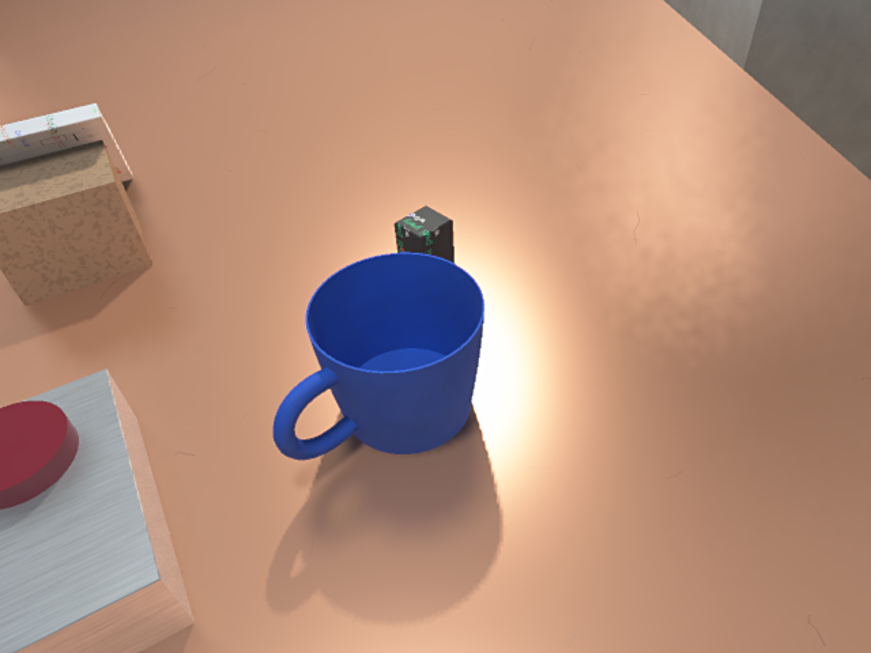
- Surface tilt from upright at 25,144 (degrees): 46
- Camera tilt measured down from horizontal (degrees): 43
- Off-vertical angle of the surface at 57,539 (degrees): 90
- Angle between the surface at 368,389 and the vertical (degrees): 4
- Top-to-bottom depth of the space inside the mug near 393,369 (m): 0.065
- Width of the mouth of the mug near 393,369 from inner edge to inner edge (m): 0.084
